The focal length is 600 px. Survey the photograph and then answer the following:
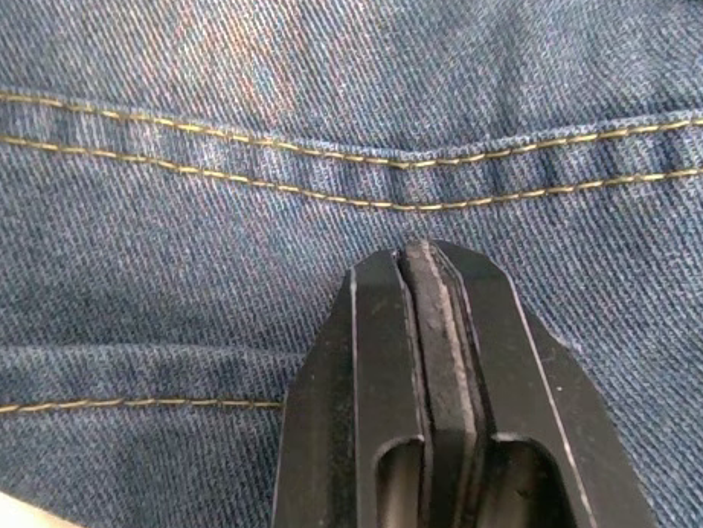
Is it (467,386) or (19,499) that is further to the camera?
(19,499)

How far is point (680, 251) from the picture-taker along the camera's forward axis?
95 millimetres

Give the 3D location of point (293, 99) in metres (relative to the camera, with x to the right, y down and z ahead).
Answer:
(-0.010, -0.029, 0.108)

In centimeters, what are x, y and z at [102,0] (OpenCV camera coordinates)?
(-4.2, -4.4, 10.1)

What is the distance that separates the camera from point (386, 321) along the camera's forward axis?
0.071 meters

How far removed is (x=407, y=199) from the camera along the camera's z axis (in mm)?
104

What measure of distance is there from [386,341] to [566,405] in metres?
0.020

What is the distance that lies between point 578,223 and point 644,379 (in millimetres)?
27

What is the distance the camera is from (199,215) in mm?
99

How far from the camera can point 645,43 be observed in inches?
4.20

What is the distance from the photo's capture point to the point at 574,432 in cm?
5.9

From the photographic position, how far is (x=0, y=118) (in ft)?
0.312

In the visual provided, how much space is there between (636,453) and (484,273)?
32mm

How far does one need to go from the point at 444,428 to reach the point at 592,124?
0.066 meters

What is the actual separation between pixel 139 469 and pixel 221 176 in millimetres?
48

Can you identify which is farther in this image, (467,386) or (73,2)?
(73,2)

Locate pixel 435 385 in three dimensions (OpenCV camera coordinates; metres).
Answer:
(0.009, 0.013, 0.064)

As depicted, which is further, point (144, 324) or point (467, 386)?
point (144, 324)

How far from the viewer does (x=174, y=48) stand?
10.3 centimetres

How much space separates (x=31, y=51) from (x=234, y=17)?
34 mm

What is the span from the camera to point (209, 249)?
9.8cm
